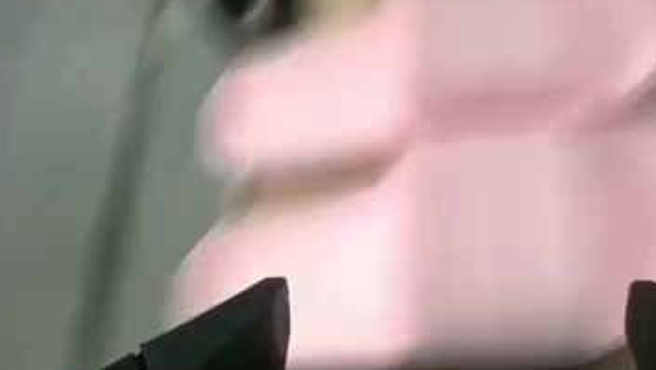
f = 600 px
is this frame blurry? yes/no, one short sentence Yes, most of the frame is blurry.
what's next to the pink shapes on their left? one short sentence A plain grey-green surface is to the left of the pink shapes.
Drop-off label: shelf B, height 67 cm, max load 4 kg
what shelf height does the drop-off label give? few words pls 67 cm
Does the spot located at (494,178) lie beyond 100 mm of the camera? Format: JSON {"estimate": true}
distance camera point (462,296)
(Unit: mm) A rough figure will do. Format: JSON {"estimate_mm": 232}
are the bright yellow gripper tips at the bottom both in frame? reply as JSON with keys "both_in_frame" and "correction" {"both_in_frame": true, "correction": "the tips are black, not bright yellow"}
